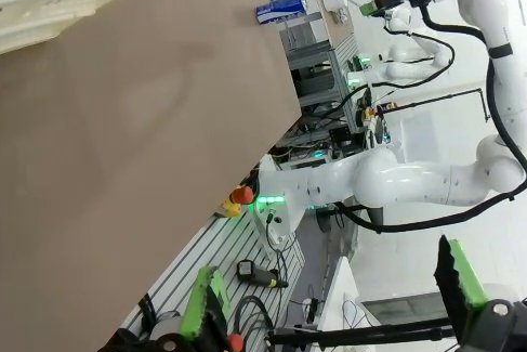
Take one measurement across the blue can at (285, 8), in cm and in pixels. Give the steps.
Physical size ≈ 13.1 cm
Edge pixels: (256, 16), (305, 4)
Size in the image = √((305 − 256)² + (16 − 4)²) = 50 px
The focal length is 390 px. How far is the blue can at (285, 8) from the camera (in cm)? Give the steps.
Depth = focal length × physical size ÷ size in the image = 390 × 13.1 ÷ 50 = 102.2 cm
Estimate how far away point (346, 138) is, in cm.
302.3
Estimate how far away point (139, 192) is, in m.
0.497
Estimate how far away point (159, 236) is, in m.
0.521
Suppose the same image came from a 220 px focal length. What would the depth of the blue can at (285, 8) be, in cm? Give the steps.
Depth = focal length × physical size ÷ size in the image = 220 × 13.1 ÷ 50 = 57.6 cm
